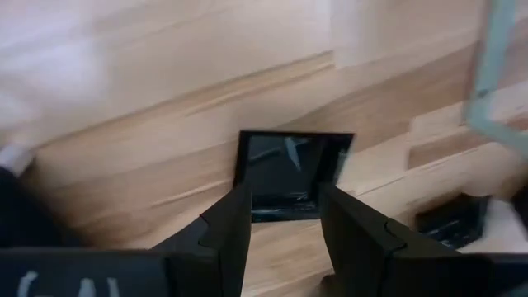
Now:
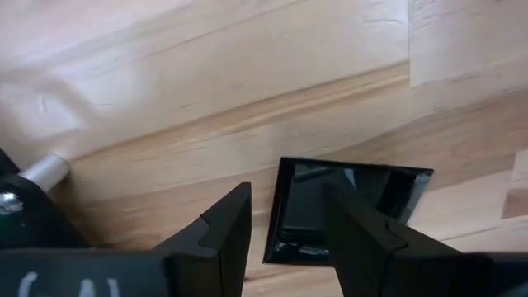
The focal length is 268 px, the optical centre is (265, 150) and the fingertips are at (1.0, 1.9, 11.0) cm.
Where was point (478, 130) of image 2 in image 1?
[385, 103]
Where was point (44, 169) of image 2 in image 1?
[13, 157]
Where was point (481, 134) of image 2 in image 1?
[387, 105]
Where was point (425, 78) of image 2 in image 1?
[346, 64]
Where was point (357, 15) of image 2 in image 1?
[293, 14]
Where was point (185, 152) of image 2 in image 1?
[151, 132]
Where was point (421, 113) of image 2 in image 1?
[345, 91]
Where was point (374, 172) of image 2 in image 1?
[312, 139]
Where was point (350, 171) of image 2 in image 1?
[291, 143]
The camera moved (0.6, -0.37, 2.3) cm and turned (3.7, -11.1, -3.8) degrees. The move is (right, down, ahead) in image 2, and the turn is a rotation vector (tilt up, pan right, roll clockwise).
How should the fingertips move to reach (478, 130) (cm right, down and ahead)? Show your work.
Match in image 1: (385, 103)
Lens distortion: small
Without the rotation = (385, 103) rotated by (-3.7, 11.1, 3.8) degrees = (455, 127)
Shift in x = 455 - 478 = -23 px
Pixels from centre = 455 - 265 = 190 px
Depth = (focal length · move right - pixels from centre · move ahead) / shift = (268 · 0.6 - 190 · 2.3) / (-23) = (160.8 - 437) / (-23) = -276.2 / (-23) = 12.0 cm
Right of the camera ≈ 9.7 cm
Down from the camera ≈ -0.9 cm
Offset = (right, down, depth) - fingertips = (9.7, -0.9, 12.0) - (1.0, 1.9, 11.0) = (8.7, -2.8, 1.0) cm
Would the fingertips close on that exact spot? no
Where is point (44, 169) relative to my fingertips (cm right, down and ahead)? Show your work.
Match in image 1: (13, 157)
Lens distortion: small
Without the rotation = (13, 157) rotated by (-3.7, 11.1, 3.8) degrees = (96, 159)
Shift in x = 96 - 44 = 52 px
Pixels from centre = 96 - 265 = -169 px
Depth = (focal length · move right - pixels from centre · move ahead) / shift = (268 · 0.6 - (-169) · 2.3) / 52 = (160.8 - (-388.7)) / 52 = 549.5 / 52 = 10.6 cm
Right of the camera ≈ -8.9 cm
Down from the camera ≈ 0.8 cm
Offset = (right, down, depth) - fingertips = (-8.9, 0.8, 10.6) - (1.0, 1.9, 11.0) = (-9.9, -1.1, -0.4) cm
Would the fingertips close on that exact spot? no
